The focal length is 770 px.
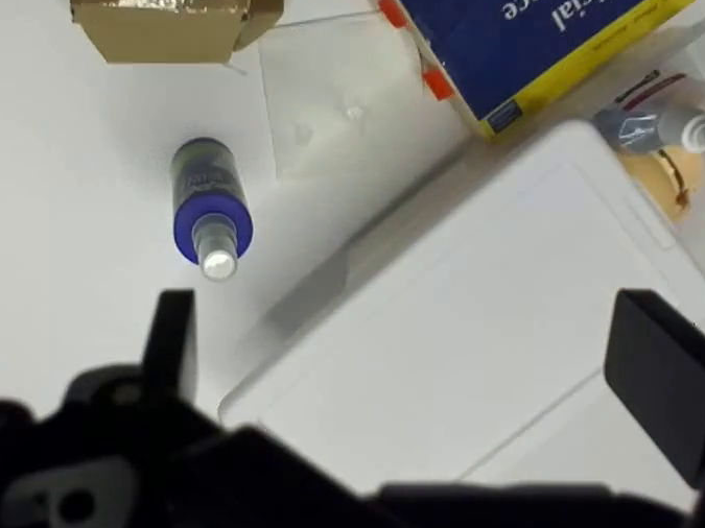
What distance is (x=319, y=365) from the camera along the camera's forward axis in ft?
1.822

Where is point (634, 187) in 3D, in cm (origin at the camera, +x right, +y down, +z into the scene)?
(18.8, -5.3, 54.5)

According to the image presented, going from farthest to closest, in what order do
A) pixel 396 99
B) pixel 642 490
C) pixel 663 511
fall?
pixel 642 490 → pixel 396 99 → pixel 663 511

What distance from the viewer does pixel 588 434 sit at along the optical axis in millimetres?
801

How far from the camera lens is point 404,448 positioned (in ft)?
1.959

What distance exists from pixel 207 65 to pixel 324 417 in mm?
281

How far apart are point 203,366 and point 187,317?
55.5 cm

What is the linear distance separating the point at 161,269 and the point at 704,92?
42.6 cm

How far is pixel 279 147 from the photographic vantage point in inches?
24.12

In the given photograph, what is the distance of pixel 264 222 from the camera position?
25.09 inches

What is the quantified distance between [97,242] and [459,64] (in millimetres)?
318

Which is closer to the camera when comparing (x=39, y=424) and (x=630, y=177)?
(x=39, y=424)

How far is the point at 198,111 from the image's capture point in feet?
1.925

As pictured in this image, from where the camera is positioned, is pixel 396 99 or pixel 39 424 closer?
pixel 39 424

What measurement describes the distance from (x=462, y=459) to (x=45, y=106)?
41.9cm

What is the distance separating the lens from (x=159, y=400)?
0.112 m

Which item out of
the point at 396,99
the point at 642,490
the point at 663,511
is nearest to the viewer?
the point at 663,511

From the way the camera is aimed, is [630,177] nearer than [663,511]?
No

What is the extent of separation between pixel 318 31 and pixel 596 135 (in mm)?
215

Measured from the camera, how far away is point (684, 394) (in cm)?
14.1

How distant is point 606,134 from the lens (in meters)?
0.566

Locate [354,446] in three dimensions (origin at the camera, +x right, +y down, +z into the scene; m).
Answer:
(0.000, 0.137, 0.587)

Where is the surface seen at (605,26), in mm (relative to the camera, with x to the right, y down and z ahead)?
(184, -176, 588)
